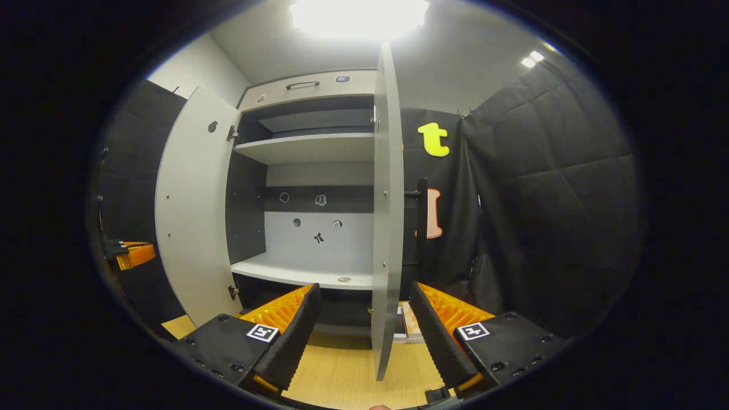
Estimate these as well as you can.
Tell me how far it is between the surface at x=397, y=212 and the surface at x=358, y=328. (Unit: cm) Roughly is fine. 31
Do you think the surface at x=479, y=131 or the surface at x=424, y=86 is closer to the camera? surface at x=479, y=131
Taking the surface at x=394, y=125 as the closer one, how much farther is the surface at x=358, y=328? (Unit: cm) Roughly is fine. 19
Which of these two is further from the camera: the surface at x=397, y=212, the surface at x=495, y=181? surface at x=495, y=181
Let me know the depth of the surface at x=480, y=107. (Unit: cm) Roughly is fine. 37
How far is the surface at x=479, y=131 to the surface at x=394, y=125? (Unit: cm) Roughly is fine. 48
